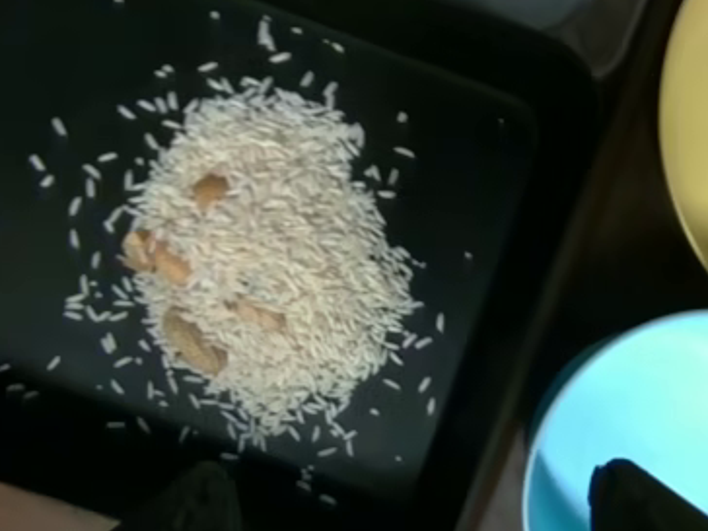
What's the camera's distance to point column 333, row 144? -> 23.0cm
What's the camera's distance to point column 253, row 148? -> 22.8cm
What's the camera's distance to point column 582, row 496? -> 23.1cm
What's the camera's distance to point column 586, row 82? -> 18.9cm
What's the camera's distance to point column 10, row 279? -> 23.7cm
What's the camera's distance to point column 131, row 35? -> 23.3cm
